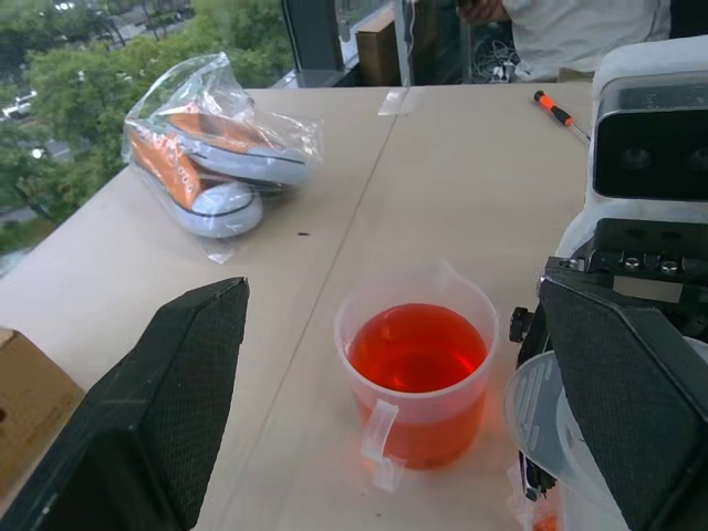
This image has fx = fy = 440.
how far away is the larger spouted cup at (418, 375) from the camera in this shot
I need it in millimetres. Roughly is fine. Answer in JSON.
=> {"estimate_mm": 260}
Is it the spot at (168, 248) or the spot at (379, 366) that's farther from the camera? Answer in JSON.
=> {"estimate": "spot at (168, 248)"}
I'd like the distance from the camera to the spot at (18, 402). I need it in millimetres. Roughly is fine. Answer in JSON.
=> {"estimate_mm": 275}
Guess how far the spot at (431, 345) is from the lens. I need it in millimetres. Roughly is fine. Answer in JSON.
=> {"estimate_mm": 270}
